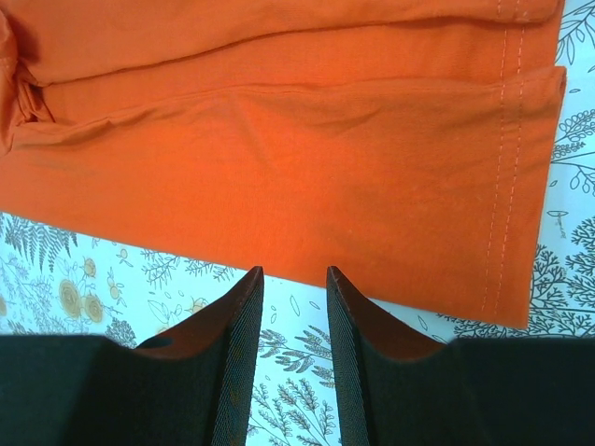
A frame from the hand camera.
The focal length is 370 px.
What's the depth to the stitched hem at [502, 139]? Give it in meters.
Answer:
It's roughly 0.148 m from the lens.
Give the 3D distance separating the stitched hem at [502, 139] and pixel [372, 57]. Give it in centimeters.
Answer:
About 7.0 cm apart.
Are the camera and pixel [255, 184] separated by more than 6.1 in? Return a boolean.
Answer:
True
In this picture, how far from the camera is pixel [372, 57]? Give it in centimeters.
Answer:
It's 17.3 cm away.
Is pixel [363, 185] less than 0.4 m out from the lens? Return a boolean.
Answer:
True
